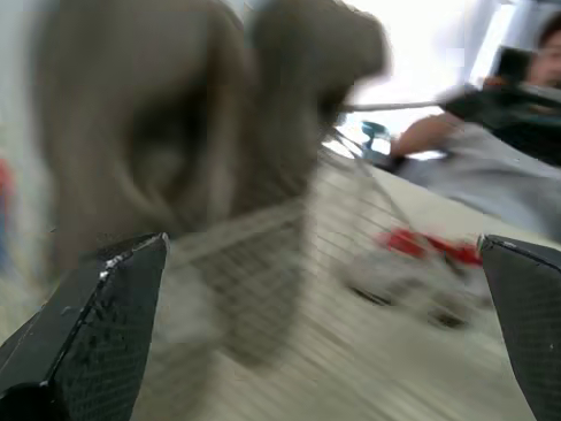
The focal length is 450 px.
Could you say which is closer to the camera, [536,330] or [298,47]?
[536,330]

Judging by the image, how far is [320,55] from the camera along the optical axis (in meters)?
0.225

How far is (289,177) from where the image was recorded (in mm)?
253

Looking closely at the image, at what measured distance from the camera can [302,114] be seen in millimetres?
237

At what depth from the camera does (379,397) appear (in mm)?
376

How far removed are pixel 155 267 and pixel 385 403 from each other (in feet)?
1.102

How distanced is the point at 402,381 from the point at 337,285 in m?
0.136

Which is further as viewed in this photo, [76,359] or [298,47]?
[298,47]

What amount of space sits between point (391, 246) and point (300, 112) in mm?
342

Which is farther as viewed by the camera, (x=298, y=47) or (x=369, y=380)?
(x=369, y=380)

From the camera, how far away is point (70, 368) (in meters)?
0.059

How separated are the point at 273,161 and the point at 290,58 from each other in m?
0.054

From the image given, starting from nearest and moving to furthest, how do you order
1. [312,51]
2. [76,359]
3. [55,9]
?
[76,359], [55,9], [312,51]

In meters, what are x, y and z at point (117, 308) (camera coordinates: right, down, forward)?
(-0.026, 0.016, 0.073)

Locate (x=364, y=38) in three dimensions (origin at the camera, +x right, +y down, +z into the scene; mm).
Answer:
(43, -88, 230)

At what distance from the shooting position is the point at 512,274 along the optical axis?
0.089m

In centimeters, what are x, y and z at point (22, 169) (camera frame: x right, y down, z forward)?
(-9.4, -1.5, 16.4)

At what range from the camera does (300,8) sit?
0.742 feet

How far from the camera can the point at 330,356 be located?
40.7 cm

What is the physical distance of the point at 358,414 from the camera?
35.8 centimetres

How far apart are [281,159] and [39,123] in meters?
0.123

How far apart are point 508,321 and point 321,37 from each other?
0.173 metres

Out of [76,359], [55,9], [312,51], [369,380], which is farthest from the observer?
[369,380]
